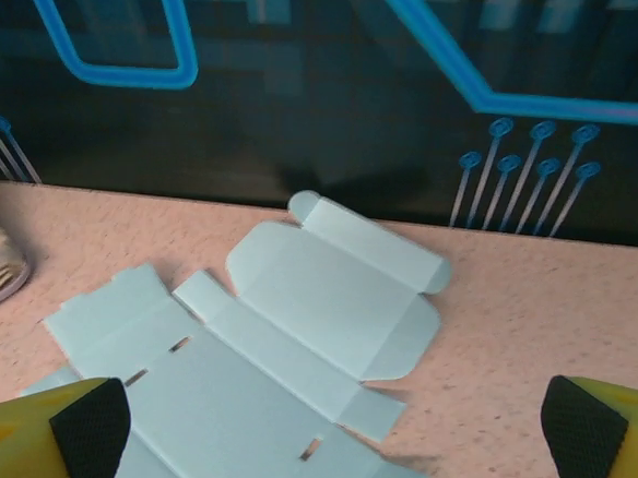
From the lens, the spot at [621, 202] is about 418 mm away.
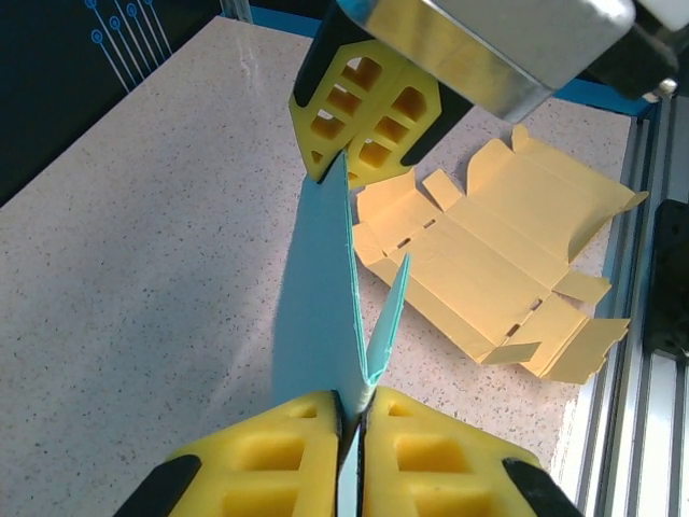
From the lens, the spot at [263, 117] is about 605 mm away.
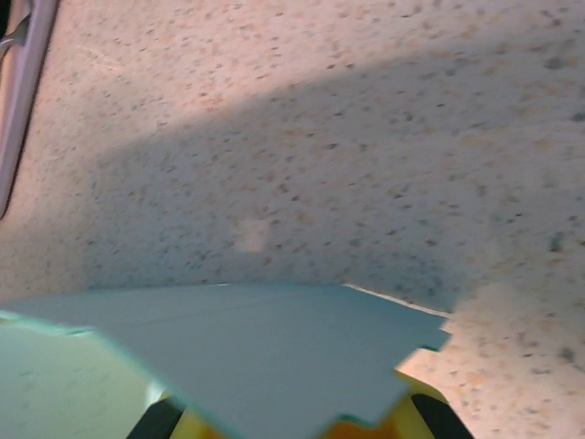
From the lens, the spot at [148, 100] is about 207 mm away.
